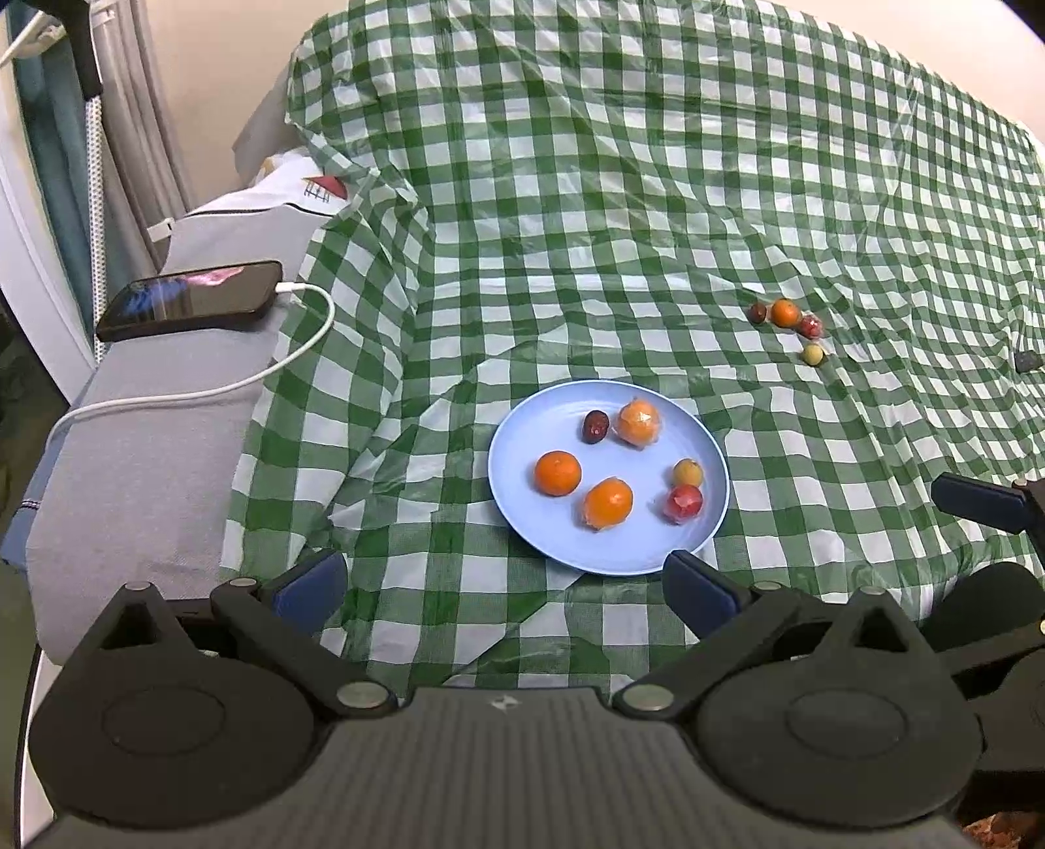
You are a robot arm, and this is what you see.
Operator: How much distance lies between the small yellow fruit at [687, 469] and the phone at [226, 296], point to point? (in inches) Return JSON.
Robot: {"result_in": 15.3}
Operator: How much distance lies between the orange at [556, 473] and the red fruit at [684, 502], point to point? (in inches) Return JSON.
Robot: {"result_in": 4.0}
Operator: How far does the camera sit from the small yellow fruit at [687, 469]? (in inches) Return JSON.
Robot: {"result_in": 15.0}
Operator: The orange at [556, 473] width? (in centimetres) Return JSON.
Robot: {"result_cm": 3.8}
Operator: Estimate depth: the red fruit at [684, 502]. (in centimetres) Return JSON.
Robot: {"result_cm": 35.3}
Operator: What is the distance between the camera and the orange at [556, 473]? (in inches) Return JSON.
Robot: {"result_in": 14.8}
